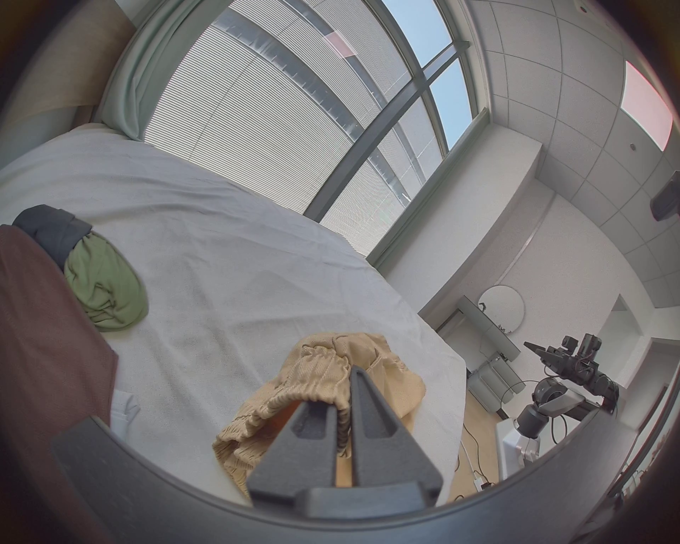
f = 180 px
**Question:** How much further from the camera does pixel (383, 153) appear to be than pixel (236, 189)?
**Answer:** approx. 0.610 m

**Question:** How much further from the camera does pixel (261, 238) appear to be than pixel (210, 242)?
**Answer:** approx. 0.199 m

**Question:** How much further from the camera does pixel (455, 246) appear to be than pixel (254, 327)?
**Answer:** approx. 1.545 m

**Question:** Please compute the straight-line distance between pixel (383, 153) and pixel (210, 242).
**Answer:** approx. 1.602 m

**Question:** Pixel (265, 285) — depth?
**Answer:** approx. 0.389 m

